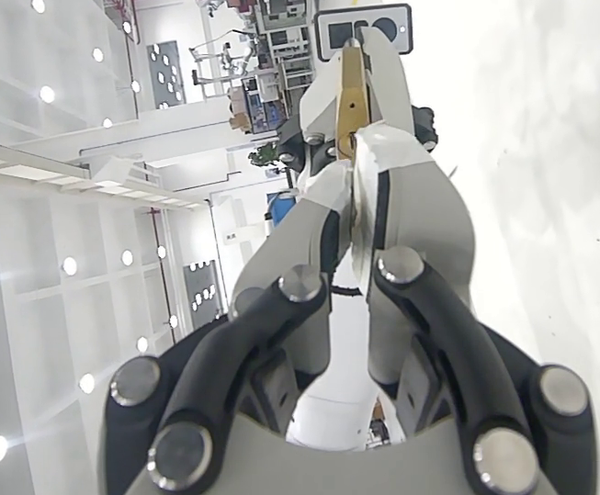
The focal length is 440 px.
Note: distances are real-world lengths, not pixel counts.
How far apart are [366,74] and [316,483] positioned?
15.6 cm

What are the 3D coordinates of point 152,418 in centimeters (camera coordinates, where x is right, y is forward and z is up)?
(-2.6, 8.6, -3.0)

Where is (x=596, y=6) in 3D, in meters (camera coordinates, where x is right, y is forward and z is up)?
(0.182, 0.231, 0.144)

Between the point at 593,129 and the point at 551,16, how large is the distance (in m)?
0.09

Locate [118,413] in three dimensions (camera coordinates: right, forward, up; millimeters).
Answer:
(-32, 86, -29)

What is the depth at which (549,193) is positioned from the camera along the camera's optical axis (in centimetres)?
35.0

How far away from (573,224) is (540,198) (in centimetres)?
4.4

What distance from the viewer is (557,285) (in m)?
0.38

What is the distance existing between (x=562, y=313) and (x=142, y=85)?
720.7cm

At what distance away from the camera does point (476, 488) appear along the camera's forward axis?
7.0cm

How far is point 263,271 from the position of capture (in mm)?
107

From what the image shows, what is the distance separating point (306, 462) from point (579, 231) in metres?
0.33

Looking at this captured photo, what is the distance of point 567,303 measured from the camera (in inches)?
14.63

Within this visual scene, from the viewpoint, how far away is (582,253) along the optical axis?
1.083 ft

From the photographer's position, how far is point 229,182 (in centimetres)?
682.3

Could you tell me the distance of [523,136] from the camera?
361 millimetres

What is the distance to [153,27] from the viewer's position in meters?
6.54

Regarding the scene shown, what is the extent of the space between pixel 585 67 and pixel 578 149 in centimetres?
6.1
